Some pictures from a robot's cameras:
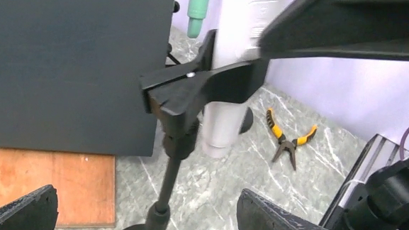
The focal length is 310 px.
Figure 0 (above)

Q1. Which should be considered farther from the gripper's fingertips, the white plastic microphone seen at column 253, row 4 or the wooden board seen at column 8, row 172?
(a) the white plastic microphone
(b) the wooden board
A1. b

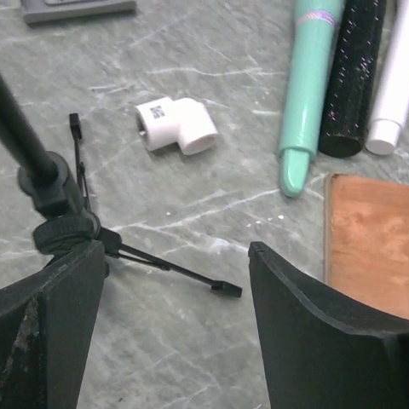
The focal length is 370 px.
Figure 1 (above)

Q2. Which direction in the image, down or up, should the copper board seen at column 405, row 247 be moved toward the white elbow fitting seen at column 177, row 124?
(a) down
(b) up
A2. b

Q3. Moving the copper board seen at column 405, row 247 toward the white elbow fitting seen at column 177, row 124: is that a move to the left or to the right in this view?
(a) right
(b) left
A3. b

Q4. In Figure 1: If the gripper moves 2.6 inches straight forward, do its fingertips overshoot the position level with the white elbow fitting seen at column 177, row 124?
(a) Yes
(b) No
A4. b

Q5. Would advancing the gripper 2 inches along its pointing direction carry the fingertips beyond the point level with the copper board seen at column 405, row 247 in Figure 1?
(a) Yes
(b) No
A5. b

